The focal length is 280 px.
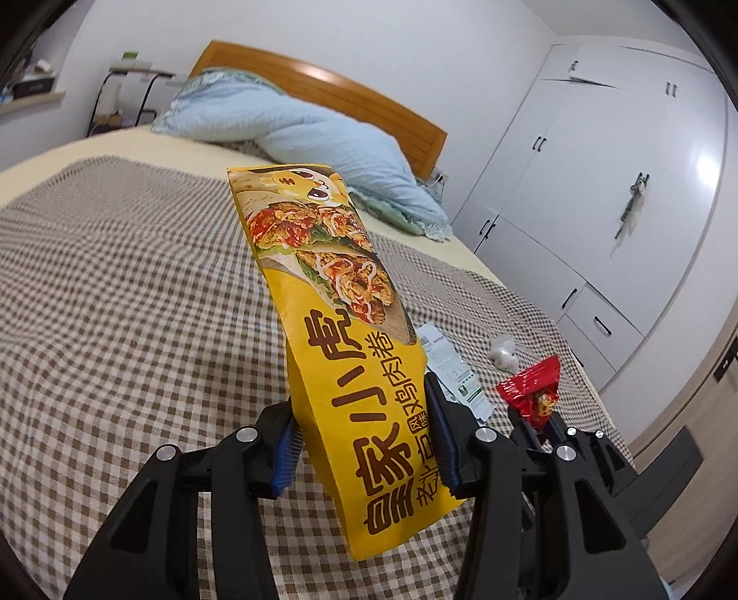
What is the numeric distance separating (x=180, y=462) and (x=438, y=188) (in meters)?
2.11

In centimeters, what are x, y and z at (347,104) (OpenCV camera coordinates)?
(-10.7, -128.8, 143.1)

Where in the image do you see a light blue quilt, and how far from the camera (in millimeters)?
[314, 138], 951 millimeters

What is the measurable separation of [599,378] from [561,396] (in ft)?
2.49

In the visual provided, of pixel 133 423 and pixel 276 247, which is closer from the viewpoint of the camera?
pixel 276 247

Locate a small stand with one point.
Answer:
[127, 71]

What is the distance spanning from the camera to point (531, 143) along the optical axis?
1508 millimetres

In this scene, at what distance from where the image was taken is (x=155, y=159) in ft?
1.82

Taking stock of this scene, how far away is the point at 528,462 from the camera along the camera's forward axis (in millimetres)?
67

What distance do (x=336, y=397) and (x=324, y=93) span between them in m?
1.87

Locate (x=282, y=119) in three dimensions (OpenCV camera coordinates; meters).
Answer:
(-0.348, -0.813, 0.970)

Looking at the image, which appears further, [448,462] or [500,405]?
[500,405]

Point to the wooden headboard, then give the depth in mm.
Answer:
(332, 91), 1361 mm

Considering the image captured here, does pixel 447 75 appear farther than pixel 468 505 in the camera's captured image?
Yes

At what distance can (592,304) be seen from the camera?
1.04m

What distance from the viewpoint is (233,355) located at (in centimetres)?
23.9

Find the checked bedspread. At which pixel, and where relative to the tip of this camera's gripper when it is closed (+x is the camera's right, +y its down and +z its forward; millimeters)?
[130, 295], offset (-242, -51, 89)

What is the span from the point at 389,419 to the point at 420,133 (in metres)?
2.02

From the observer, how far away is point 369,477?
0.279 ft

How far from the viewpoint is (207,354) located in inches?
8.85

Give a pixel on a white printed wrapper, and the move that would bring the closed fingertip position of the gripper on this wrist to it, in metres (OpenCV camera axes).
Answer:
[455,368], offset (0.131, 0.048, 0.261)

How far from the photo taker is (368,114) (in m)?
1.50

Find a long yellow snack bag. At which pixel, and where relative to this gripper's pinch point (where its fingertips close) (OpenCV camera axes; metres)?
(340, 350), offset (-0.008, -0.021, -0.033)
